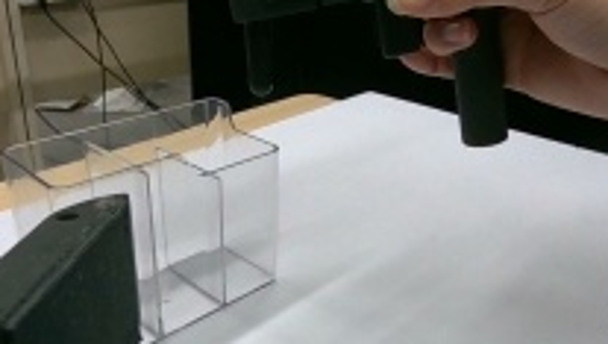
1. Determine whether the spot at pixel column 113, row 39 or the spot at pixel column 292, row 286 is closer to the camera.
the spot at pixel column 292, row 286
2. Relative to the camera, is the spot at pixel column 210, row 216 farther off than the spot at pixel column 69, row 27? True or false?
false
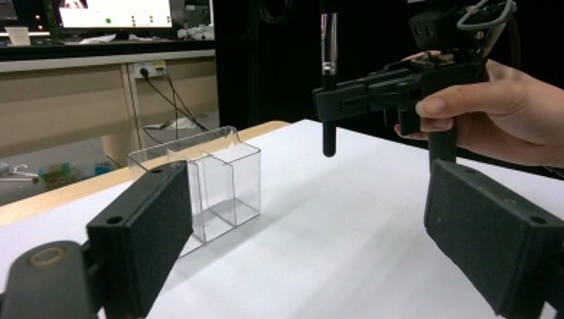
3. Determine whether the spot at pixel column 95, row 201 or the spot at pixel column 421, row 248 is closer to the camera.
the spot at pixel column 421, row 248
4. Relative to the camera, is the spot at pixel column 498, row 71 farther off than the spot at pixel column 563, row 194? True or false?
false
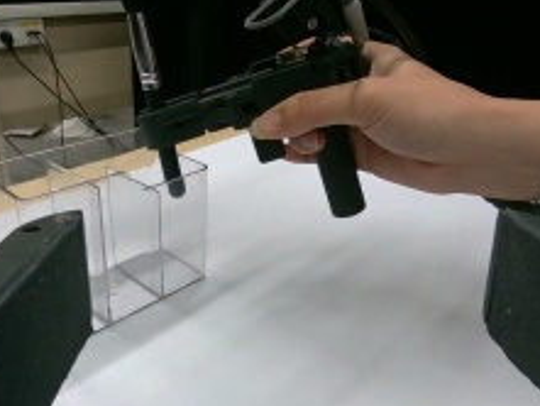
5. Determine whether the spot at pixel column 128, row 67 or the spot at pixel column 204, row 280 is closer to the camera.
the spot at pixel column 204, row 280
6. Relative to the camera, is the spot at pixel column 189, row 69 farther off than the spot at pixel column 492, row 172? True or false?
true
